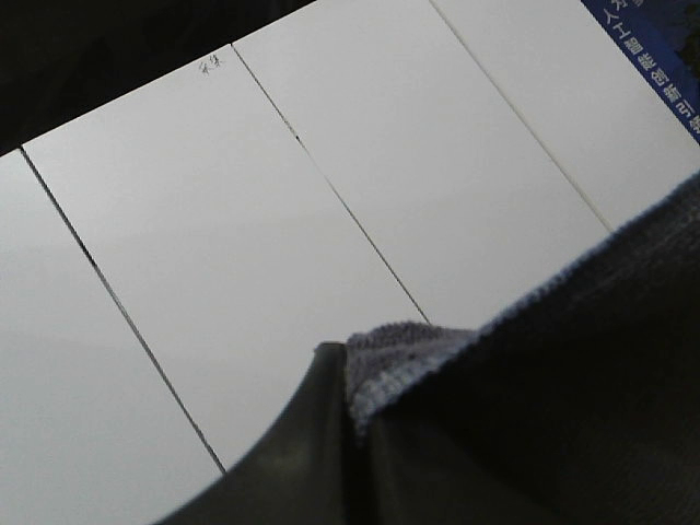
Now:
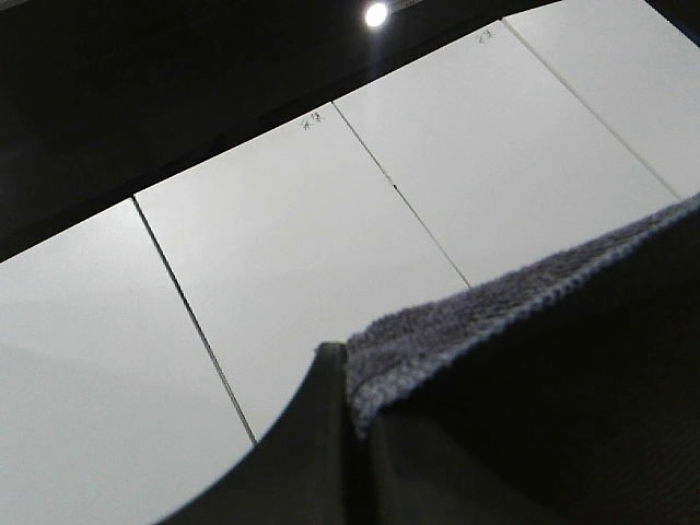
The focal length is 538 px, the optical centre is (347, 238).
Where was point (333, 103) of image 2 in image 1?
[232, 45]
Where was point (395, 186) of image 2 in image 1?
[297, 137]
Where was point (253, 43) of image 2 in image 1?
out of view
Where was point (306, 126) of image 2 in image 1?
[205, 70]
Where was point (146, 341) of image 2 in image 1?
[52, 300]
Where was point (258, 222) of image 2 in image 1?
[161, 175]
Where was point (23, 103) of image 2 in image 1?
out of view
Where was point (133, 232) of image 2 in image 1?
[25, 187]
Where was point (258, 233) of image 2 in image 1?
[162, 186]
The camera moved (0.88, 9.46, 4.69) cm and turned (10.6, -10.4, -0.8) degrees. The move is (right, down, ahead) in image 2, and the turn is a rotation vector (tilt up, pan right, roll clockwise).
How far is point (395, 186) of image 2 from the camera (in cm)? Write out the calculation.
In image 1: (297, 137)
Lens distortion: small
Corrected for the turn = (297, 137) rotated by (-10.6, 10.4, 0.8) degrees = (396, 238)
Disparity in y = 238 - 186 = 52 px
Pixels from centre = 238 - 238 = 0 px
Depth = (focal length · move down - pixels from centre · move ahead) / disparity = (538 · 9.46 - 0 · 4.69) / 52 = (5089.48 - 0) / 52 = 5089.48 / 52 = 97.9 cm
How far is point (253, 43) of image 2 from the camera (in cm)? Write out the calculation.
In image 1: out of view, so can't triangulate
Depth ≈ 225.6 cm
